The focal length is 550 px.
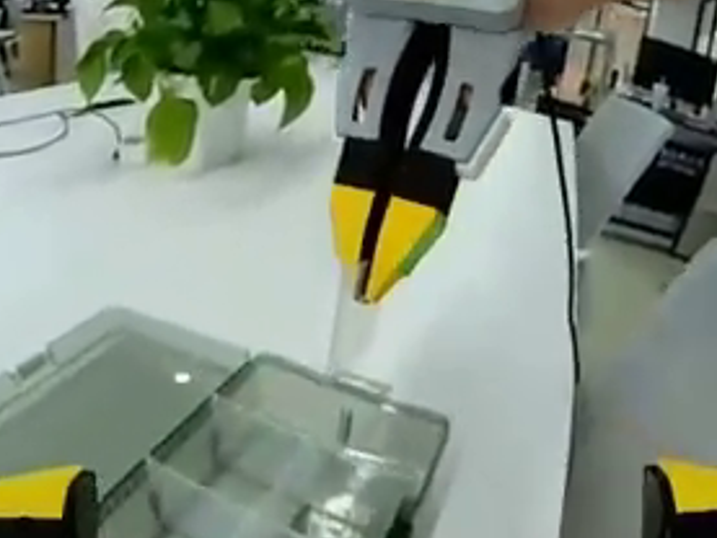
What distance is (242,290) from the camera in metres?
0.443

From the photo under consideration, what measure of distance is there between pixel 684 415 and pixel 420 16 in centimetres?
25.4

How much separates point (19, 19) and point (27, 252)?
14.732 ft

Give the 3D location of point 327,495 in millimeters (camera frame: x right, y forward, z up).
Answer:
(-17, 272, -120)

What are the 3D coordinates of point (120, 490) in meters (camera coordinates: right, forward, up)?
(-0.102, 0.204, -0.096)

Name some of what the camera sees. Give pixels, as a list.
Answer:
- thin clear divider [355, 332]

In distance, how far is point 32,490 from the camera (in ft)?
0.283

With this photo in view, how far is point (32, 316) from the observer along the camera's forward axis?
358 mm

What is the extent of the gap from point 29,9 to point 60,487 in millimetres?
5292

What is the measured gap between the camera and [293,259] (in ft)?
1.663

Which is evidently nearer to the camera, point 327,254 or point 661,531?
point 661,531

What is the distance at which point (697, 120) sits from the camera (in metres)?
2.559

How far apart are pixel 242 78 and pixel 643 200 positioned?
2672 mm

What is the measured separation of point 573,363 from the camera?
0.413 meters

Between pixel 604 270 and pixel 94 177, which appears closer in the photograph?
pixel 94 177

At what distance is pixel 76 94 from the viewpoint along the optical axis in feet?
3.406

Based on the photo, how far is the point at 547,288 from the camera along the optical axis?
530mm

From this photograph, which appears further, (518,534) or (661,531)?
(518,534)
